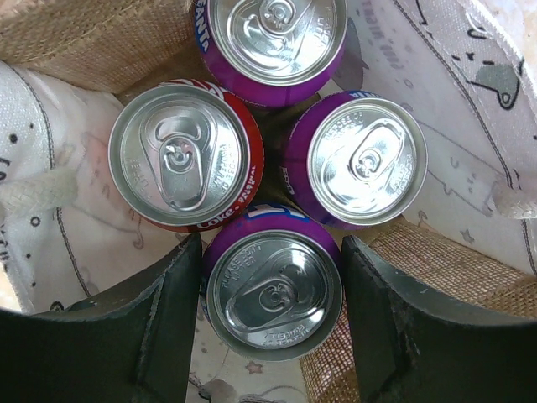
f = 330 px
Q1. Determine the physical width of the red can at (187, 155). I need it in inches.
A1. 2 in

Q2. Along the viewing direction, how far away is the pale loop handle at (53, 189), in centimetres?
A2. 10 cm

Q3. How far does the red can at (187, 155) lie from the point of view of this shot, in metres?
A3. 0.12 m

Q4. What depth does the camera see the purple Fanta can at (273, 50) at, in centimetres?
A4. 13 cm

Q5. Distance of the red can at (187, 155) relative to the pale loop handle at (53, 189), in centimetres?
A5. 4 cm

